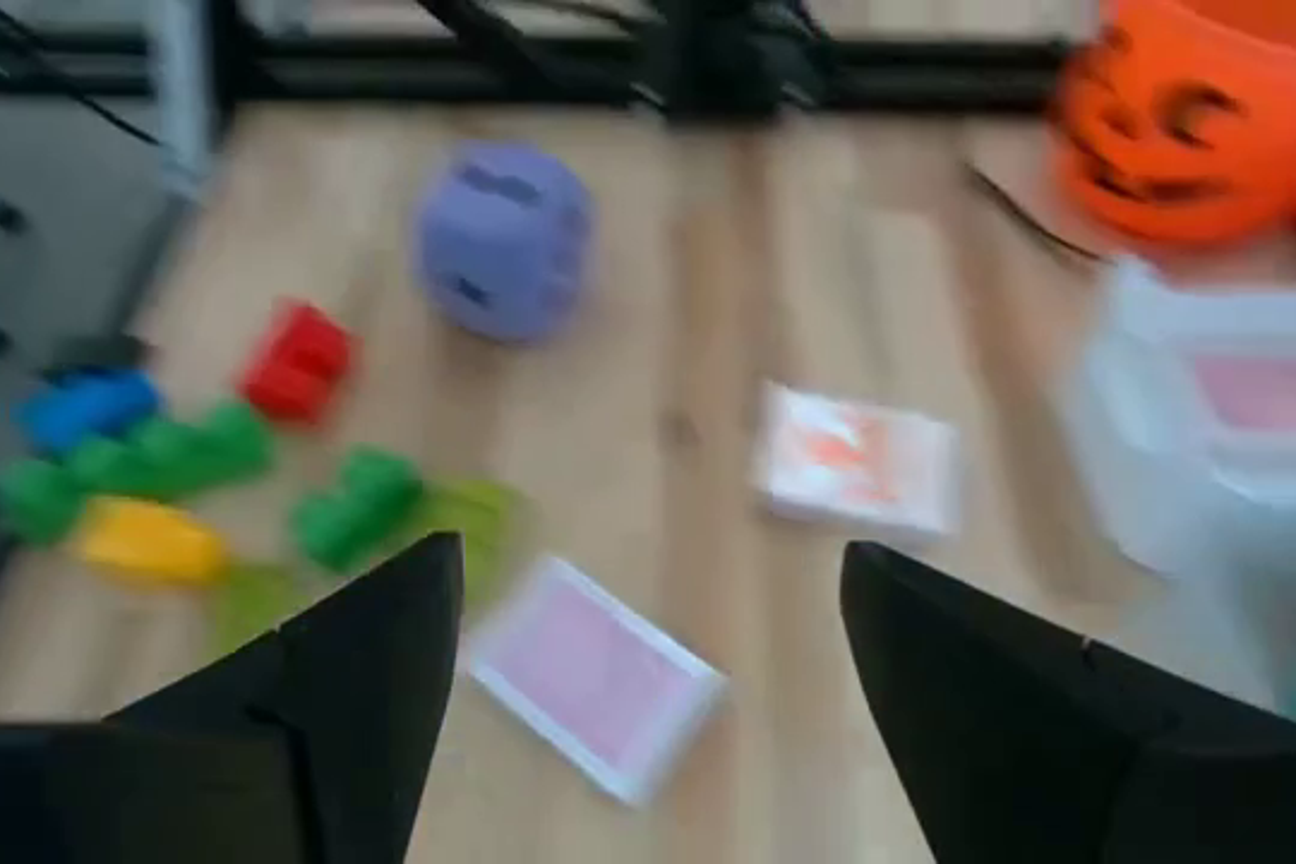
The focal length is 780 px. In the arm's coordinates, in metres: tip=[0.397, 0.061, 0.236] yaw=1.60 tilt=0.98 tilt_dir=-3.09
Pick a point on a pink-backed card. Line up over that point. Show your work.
Pink-backed card: pixel (577, 663)
Spot straight below the gripper: (625, 845)
Offset right in the picture: about -0.019 m
Offset up in the picture: about 0.068 m
Picture right, in the arm's axes = (cos(yaw), sin(yaw)) = (cos(1.60), sin(1.60)) = (-0.029, 1.000)
Picture up, in the arm's axes = (-sin(yaw), cos(yaw)) = (-1.000, -0.029)
Move = offset right * picture right + offset up * picture up = -0.019 * (-0.029, 1.000) + 0.068 * (-1.000, -0.029) = (-0.067, -0.021) m
Goal = tip + move = (0.397, 0.061) + (-0.067, -0.021) = (0.330, 0.040) m
Length of the move = sqrt((-0.067)^2 + (-0.021)^2) = 0.070 m
Lined up before moving (within 0.02 m)? 0.070 >= 0.02, so no
